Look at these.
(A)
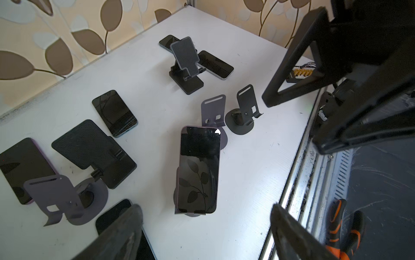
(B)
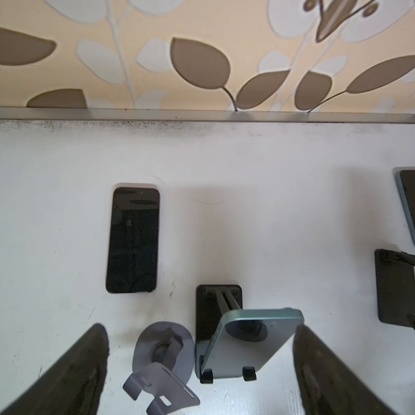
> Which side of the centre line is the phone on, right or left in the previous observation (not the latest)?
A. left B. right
A. left
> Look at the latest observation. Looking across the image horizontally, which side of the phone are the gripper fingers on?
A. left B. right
B. right
